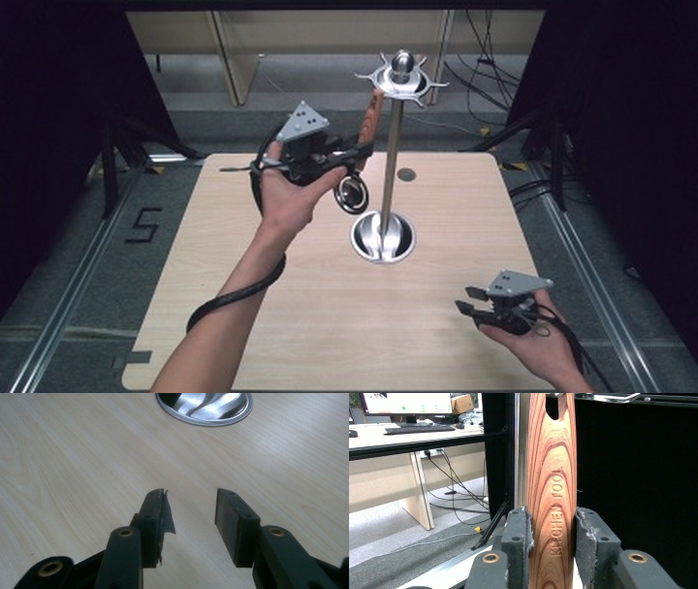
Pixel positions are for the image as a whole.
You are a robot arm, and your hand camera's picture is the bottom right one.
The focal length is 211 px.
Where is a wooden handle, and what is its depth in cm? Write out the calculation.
Pixel: (552, 513)
Edge pixels: (526, 506), (576, 506)
Span in the image = 576 - 526 = 50 px
Physical span ≈ 2.5 cm
Distance from the camera = focal length × physical span / span in the image = 211 × 2.5 / 50 = 10.6 cm
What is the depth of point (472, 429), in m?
1.649
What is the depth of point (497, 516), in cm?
155.4
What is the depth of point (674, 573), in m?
1.025
